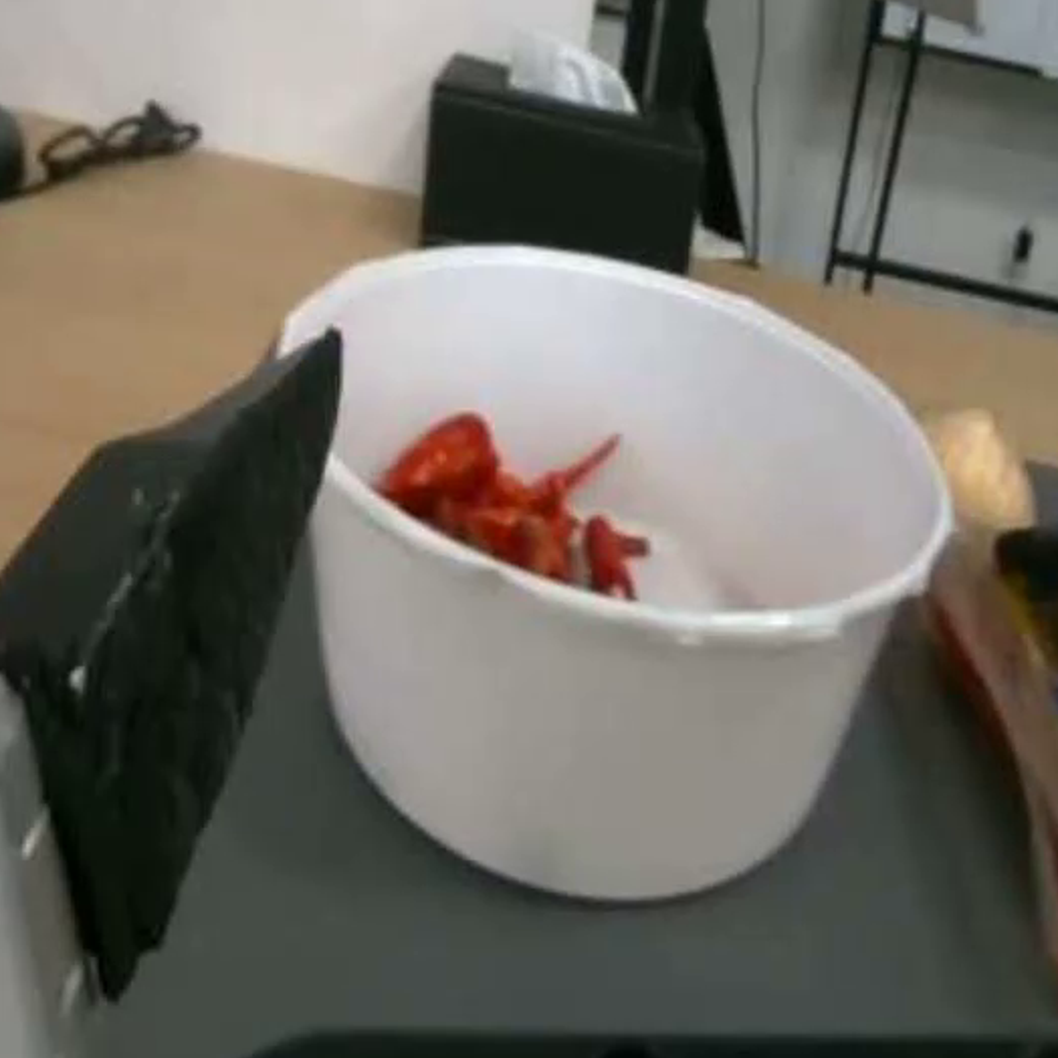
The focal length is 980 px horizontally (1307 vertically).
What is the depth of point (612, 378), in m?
0.437
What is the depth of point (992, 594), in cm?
41.7
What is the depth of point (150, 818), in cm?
8.5
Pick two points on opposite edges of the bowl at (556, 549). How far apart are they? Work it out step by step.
Physical span ~ 21.5 cm
Edges: (415, 823), (694, 283)
Span in the image = sqrt((694 - 415)**2 + (823 - 283)**2) = 608 px
